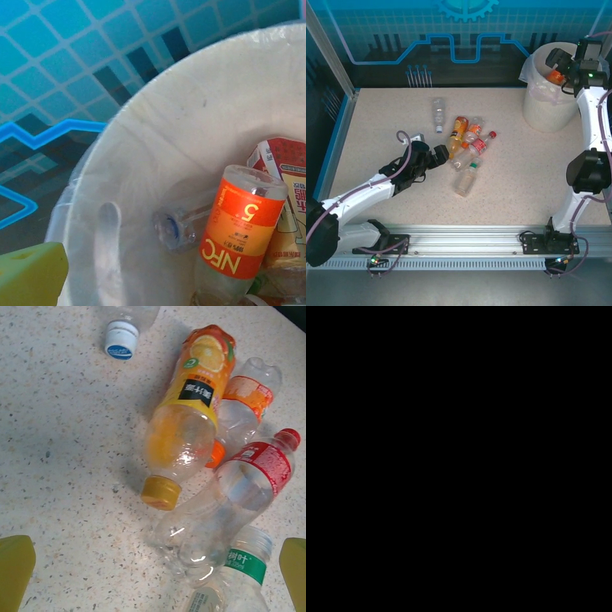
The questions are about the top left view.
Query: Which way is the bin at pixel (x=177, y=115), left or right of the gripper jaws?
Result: Left.
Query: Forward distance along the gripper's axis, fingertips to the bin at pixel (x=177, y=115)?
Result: About 17.7 cm.
